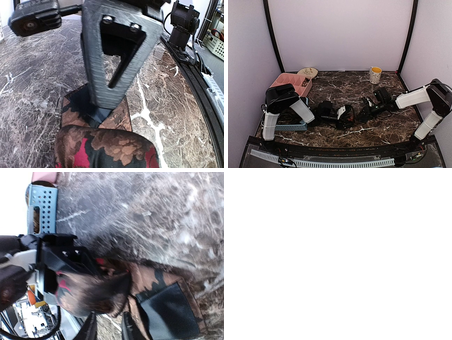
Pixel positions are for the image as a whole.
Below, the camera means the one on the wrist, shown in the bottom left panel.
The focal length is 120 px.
Operator: The roll located at (94, 290) closer than 0.01 meters to the fingertips? (yes/no)
Robot: no
